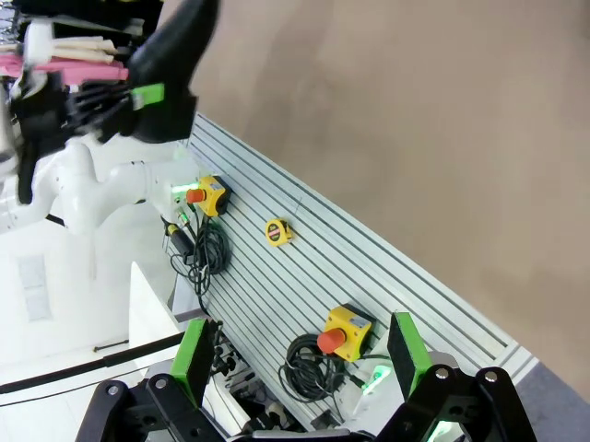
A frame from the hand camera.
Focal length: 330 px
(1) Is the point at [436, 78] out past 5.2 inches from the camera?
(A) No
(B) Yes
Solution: (B)
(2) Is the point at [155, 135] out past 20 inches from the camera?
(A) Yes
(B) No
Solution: (B)
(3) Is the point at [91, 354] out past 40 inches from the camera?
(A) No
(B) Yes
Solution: (B)
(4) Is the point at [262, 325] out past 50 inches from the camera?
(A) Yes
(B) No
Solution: (B)
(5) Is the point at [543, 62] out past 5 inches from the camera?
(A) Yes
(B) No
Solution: (A)
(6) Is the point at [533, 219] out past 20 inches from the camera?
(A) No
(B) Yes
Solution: (A)
